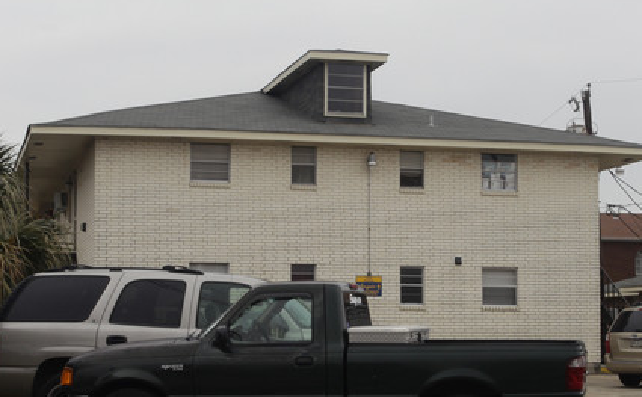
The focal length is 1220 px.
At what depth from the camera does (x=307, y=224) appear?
28.5 metres

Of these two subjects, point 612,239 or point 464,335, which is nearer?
point 464,335

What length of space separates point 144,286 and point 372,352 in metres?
4.20

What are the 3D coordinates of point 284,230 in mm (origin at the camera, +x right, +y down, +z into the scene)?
(-840, 735, 28311)

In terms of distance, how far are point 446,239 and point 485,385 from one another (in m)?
18.8

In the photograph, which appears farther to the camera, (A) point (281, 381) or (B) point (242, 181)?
(B) point (242, 181)

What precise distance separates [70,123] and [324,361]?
1739cm

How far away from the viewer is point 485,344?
10.7 meters

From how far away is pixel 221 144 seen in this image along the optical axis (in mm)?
28089

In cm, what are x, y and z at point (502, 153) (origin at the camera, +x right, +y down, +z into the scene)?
(441, -110, 2974)

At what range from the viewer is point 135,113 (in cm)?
2824

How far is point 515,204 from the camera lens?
97.3ft

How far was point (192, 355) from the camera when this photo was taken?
36.3ft

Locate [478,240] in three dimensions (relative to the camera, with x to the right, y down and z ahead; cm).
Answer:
(377, 102, 2935)

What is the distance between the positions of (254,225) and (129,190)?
2.97m

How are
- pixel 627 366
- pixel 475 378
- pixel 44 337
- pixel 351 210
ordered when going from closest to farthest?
pixel 475 378 → pixel 44 337 → pixel 627 366 → pixel 351 210

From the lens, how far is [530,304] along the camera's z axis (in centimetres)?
2943

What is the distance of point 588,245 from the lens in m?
30.1

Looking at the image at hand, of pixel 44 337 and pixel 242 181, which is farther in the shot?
pixel 242 181

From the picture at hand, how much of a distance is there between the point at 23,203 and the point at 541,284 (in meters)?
15.6

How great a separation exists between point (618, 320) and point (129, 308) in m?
13.4

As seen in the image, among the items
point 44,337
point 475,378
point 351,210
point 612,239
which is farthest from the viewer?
point 612,239

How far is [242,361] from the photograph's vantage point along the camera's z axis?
35.8 ft
